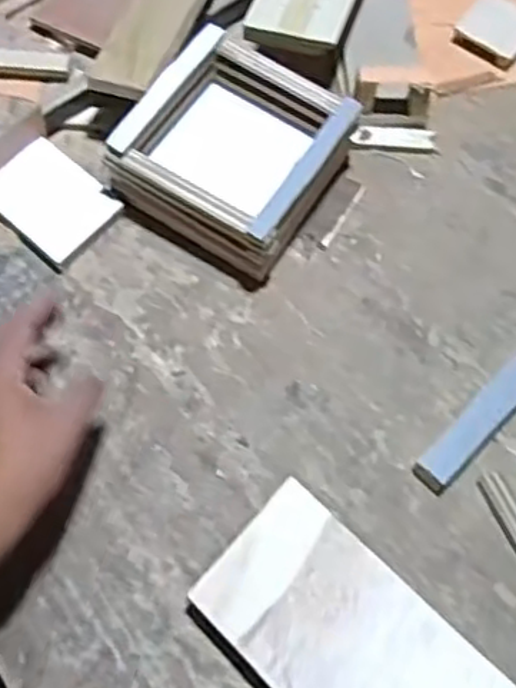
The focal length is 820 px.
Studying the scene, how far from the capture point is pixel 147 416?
1.920 feet

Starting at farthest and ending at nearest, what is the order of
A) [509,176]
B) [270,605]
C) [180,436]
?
[509,176] > [180,436] > [270,605]

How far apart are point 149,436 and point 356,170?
26.6 centimetres

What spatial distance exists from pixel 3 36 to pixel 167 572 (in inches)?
18.07

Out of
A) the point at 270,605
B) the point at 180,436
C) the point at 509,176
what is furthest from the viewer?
the point at 509,176

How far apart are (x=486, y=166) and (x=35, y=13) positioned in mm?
411

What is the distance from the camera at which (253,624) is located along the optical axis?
1.709 feet

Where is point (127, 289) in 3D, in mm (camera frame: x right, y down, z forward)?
(-99, -41, 622)

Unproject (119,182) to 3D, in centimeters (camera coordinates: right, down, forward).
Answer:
(-10.6, -12.3, 61.7)

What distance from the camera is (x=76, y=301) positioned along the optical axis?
2.011 ft

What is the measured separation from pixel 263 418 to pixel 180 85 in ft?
0.832

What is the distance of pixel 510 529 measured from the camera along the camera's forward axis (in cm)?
57.4

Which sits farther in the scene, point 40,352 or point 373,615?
point 40,352

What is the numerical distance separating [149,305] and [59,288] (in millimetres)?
70

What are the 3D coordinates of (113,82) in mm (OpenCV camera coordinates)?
(-112, -202, 610)

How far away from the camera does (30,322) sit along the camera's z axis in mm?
510

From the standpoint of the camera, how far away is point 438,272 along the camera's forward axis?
25.20 inches

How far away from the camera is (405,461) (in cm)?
58.3

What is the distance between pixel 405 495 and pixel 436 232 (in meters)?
0.200

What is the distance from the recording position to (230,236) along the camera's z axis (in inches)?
23.26

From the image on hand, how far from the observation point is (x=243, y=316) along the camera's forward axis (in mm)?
619

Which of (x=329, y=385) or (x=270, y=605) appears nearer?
(x=270, y=605)

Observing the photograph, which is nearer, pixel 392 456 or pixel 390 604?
pixel 390 604
